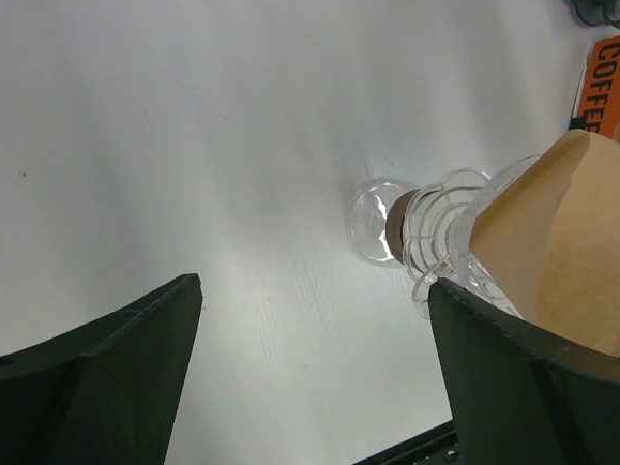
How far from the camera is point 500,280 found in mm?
210

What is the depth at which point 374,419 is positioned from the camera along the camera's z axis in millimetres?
449

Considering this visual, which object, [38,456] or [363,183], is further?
[363,183]

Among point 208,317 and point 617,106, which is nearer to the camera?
point 208,317

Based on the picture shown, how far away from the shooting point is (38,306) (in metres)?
0.358

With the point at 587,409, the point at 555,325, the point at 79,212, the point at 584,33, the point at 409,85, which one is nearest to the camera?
the point at 587,409

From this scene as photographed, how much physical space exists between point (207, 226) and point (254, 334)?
11.5cm

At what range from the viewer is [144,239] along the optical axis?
0.374 metres

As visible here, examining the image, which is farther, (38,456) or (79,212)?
(79,212)

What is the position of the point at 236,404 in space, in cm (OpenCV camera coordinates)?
(-7.3, 16.9, 41.0)

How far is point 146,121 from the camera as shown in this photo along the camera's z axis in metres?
0.366

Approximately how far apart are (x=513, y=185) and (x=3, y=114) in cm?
38.3

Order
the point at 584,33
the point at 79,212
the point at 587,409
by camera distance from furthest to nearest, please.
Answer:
the point at 584,33 > the point at 79,212 > the point at 587,409

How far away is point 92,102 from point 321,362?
1.058 ft

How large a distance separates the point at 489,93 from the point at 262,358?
14.32 inches

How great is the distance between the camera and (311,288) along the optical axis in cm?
41.7

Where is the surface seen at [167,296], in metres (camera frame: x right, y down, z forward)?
(-0.041, 0.018, 0.121)

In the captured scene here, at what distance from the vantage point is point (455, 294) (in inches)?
4.88

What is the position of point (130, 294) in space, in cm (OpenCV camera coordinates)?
(-16.2, 5.6, 37.6)

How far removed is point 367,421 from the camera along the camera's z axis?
1.468 feet

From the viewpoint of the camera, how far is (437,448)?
0.471 m

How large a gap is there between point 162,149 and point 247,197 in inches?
3.42

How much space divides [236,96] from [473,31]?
25.8cm
